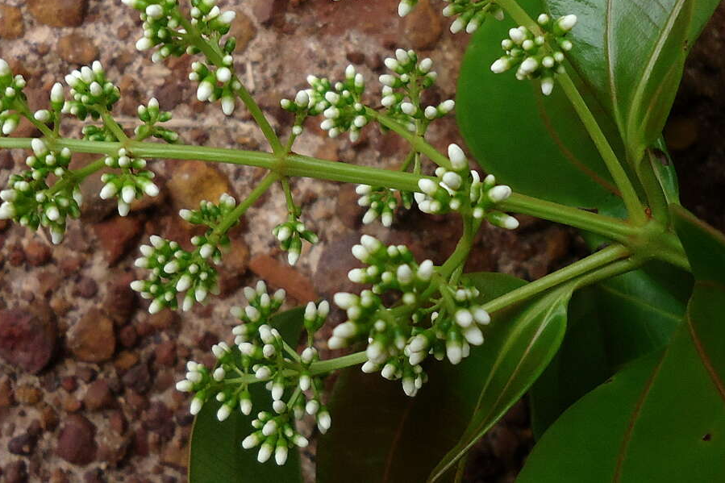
**Tell me the distance between the camera and the flower bud cluster at x=264, y=369. No need to be exact. Use a full sentence.**
The flower bud cluster at x=264, y=369 has a depth from the camera of 0.20 m.

**in the picture how much farther away point x=59, y=371 is than the inflorescence at x=199, y=32
No need to be exact. Use a full sentence.**
In this image, point x=59, y=371 is behind the inflorescence at x=199, y=32 by roughly 0.06 m.

**Depth of point x=3, y=331 from the viewer? No need to be exact. Use a full sentence.**
Seen from the camera, point x=3, y=331 lies at a depth of 0.25 m.

**How much is the distance from the inflorescence at x=199, y=32 to the flower bud cluster at x=264, y=369? No need to be exact. Use a full sentence.**
The inflorescence at x=199, y=32 and the flower bud cluster at x=264, y=369 are 0.05 m apart.

**What's the as-the-crow-flies distance from point x=3, y=331 to point x=104, y=211? No need to be exact. Tell me briefly.**
From point x=3, y=331 to point x=104, y=211 it is 0.03 m.

